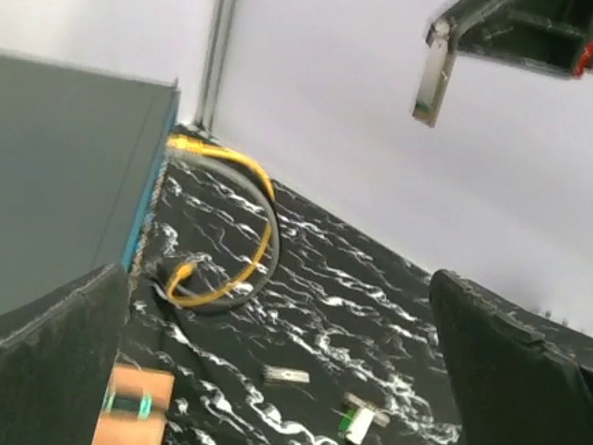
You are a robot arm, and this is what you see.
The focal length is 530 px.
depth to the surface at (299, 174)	103.1 cm
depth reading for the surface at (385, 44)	84.2 cm
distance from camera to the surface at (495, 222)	88.0 cm
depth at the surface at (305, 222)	92.3 cm
